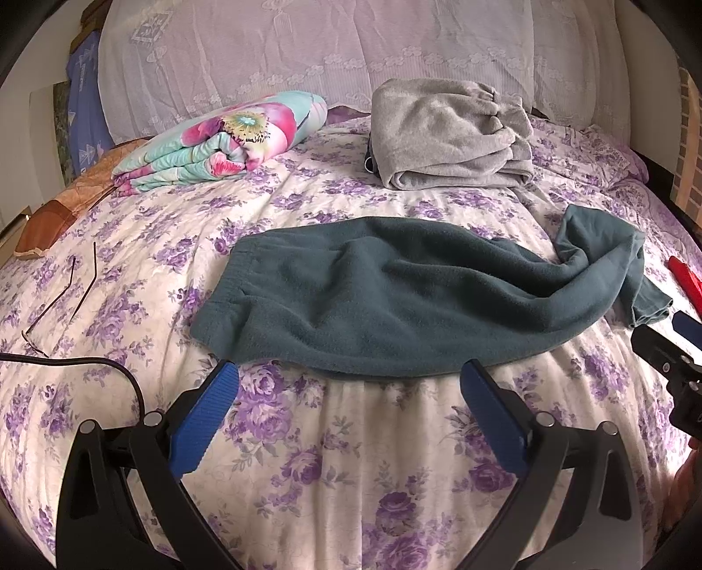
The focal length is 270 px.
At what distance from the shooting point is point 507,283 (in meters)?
0.165

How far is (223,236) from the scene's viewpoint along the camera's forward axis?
0.821 feet

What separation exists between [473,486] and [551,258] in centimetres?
22.4

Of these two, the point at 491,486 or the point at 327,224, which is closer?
the point at 491,486

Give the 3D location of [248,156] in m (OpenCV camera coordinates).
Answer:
(-0.158, -0.209, 0.374)

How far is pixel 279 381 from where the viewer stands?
144 mm

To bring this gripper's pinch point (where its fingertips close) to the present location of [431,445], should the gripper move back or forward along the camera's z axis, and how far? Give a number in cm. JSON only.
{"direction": "back", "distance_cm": 2.3}

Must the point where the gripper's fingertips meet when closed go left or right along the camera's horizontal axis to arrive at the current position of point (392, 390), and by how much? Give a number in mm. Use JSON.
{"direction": "right", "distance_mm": 23}

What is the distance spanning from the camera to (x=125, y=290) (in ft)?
0.580

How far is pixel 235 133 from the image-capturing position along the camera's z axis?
1.143 ft

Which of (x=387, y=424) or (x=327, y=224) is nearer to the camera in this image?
(x=387, y=424)

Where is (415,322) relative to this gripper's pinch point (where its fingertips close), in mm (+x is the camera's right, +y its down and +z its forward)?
(41, -14, 31)

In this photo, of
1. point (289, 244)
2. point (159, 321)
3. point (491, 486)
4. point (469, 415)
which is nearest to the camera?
point (491, 486)

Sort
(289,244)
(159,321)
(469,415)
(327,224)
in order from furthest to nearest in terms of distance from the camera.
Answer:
(327,224) → (289,244) → (159,321) → (469,415)

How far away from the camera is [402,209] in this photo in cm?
29.2

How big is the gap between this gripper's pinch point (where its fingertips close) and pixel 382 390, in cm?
2.5

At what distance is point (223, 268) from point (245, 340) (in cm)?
10.4

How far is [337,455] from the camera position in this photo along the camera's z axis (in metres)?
0.107

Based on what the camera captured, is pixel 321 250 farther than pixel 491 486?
Yes

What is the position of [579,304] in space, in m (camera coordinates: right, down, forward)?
(0.153, 0.011, 0.131)

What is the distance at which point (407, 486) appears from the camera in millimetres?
92

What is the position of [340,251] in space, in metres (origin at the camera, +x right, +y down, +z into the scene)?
(-0.007, -0.030, 0.218)

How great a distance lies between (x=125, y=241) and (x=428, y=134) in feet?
1.400

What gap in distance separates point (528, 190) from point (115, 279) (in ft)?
1.936

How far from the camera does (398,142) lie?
313 millimetres

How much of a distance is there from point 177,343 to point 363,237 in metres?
0.169

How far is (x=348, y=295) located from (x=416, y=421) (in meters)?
0.087
